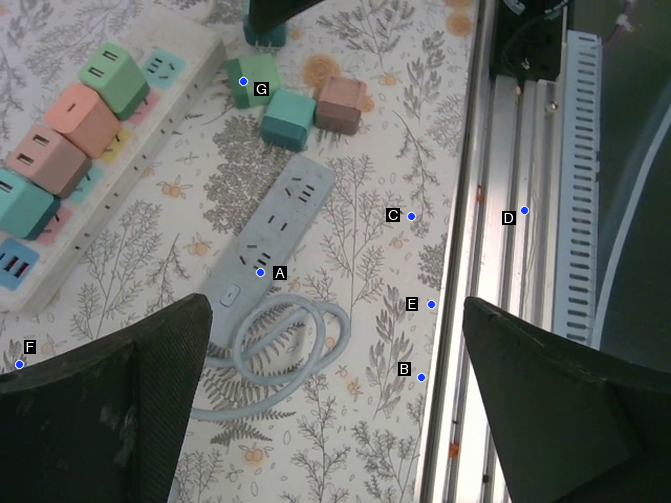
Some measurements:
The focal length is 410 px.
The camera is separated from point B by 0.348 m.
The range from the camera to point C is 0.382 m.
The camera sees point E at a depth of 0.363 m.
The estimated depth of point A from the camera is 0.336 m.
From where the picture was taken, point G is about 0.378 m away.
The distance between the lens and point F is 0.338 m.
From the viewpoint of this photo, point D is 0.388 m away.
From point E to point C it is 0.083 m.
